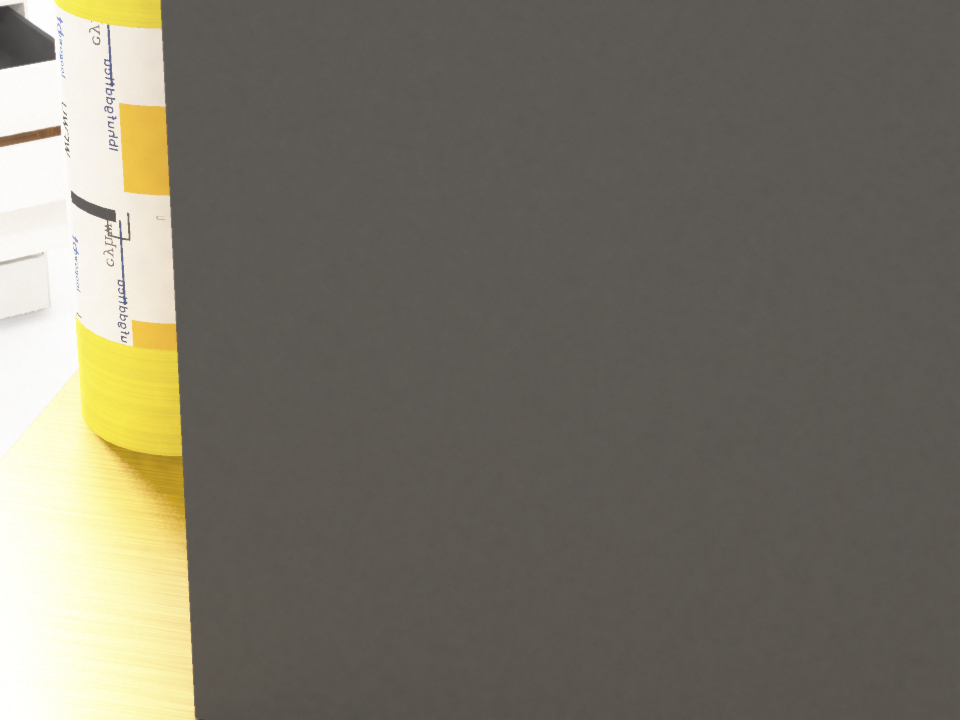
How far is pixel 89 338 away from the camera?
2.364 ft

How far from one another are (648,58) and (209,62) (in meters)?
0.104

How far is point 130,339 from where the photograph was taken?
2.321ft

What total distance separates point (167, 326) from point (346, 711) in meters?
0.173

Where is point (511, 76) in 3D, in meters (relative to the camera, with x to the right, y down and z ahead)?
(0.007, -0.065, 0.491)

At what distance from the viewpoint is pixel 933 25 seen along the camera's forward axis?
0.464 metres

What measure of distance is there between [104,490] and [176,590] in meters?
0.066

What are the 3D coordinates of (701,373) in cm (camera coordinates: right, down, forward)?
(5.3, 0.3, 51.4)

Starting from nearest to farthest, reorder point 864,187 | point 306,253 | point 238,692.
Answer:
point 864,187
point 306,253
point 238,692

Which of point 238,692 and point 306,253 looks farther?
point 238,692

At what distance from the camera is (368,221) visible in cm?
51.5

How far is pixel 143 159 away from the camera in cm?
67.6

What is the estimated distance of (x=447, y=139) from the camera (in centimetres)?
50.1

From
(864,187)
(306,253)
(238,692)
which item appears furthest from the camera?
(238,692)

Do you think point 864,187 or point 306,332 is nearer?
point 864,187

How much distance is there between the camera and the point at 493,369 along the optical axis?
0.526 metres

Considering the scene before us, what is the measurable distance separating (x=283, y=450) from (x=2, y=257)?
2074 millimetres

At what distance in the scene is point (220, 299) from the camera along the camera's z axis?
0.534 metres

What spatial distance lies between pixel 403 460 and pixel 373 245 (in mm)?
59

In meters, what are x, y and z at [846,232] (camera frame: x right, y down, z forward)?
(0.083, -0.029, 0.490)

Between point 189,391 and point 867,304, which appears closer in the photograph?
point 867,304

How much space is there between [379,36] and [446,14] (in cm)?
1.7

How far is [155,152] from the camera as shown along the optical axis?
0.675 m
